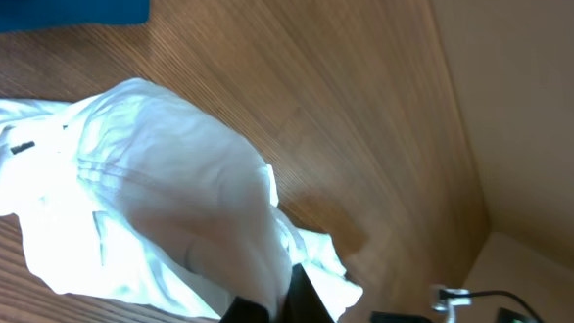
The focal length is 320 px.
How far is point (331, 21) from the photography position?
1.216ft

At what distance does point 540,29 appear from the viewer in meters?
0.417

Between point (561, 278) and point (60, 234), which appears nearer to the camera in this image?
point (60, 234)

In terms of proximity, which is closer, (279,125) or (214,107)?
(214,107)

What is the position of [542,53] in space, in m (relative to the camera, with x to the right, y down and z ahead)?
(0.353, -0.150, 0.441)

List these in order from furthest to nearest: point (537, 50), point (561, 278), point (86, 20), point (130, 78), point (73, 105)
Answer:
1. point (561, 278)
2. point (537, 50)
3. point (130, 78)
4. point (73, 105)
5. point (86, 20)

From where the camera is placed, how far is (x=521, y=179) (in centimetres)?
70.5

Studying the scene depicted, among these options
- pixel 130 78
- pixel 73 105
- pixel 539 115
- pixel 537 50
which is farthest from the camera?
pixel 539 115

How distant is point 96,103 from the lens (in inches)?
9.36

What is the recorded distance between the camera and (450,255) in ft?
2.776

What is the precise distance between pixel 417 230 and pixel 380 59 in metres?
0.395

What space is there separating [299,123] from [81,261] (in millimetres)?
256

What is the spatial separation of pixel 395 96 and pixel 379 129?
0.057 metres

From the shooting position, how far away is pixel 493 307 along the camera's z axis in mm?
925

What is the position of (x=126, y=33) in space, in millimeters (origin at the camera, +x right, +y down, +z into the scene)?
(-126, -100, 245)

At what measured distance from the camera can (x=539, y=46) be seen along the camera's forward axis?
1.426 feet

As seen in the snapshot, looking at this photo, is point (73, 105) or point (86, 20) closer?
point (86, 20)

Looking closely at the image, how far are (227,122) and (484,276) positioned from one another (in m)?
1.003

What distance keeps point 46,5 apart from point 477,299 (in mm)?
1167

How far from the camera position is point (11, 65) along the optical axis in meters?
0.207

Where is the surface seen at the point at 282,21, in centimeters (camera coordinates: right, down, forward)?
(-0.5, -14.7, 33.0)

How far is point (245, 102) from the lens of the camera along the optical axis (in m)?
0.328

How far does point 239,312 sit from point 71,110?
0.235 meters
